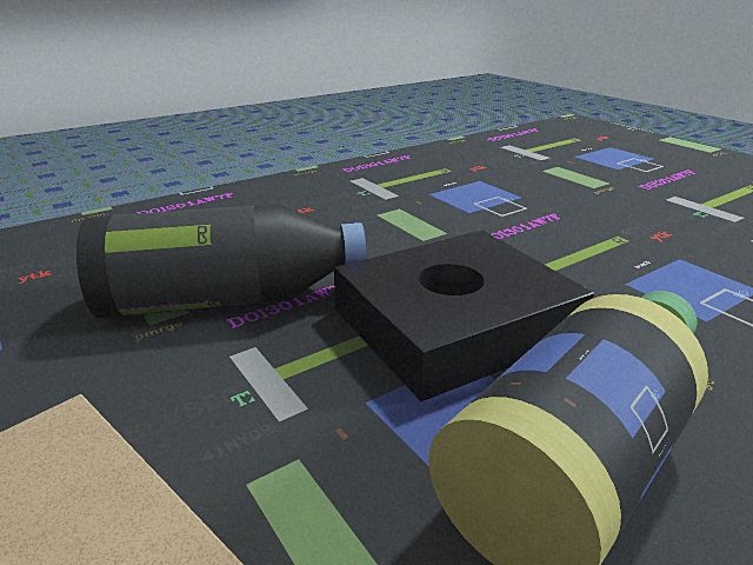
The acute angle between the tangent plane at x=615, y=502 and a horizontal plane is 66 deg.
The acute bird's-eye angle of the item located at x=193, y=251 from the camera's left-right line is 10 deg.
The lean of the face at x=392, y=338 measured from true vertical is 0 deg.
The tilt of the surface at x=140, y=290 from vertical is 3 deg.
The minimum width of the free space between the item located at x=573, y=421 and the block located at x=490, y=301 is 2.2 cm.
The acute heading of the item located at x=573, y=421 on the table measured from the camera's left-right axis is 48 deg.
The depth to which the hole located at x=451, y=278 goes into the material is 1.7 cm.
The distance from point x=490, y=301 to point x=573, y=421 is 13.0 cm.
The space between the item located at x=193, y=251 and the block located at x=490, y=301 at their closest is 0.3 cm.
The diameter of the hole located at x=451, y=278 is 3.8 cm.
